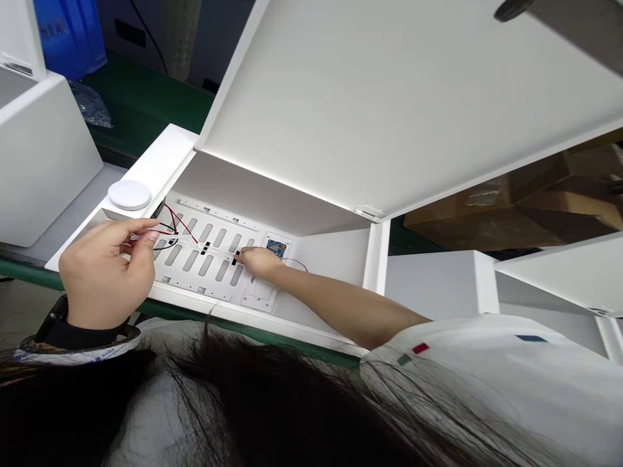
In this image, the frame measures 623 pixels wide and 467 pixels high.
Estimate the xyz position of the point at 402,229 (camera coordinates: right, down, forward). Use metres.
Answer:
(0.285, -0.020, 0.939)

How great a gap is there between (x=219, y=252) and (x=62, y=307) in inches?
14.93

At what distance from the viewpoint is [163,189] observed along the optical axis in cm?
21.4

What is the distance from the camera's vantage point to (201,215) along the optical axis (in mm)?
469

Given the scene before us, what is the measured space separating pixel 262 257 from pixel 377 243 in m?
0.196

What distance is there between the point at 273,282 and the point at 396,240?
0.639m

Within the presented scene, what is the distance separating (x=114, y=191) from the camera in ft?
0.520

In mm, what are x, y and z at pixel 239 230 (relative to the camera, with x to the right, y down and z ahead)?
(-175, -9, 526)

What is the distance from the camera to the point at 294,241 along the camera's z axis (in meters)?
0.625

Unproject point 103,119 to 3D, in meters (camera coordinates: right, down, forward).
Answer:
(-0.495, -0.401, 0.356)

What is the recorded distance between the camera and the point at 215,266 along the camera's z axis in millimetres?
462

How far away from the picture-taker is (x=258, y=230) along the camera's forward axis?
0.559 m

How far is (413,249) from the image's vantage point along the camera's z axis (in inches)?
37.53

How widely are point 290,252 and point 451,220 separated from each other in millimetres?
537

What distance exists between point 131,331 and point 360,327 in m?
0.245

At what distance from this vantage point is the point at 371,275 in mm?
396

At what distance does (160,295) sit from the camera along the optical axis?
0.572 ft
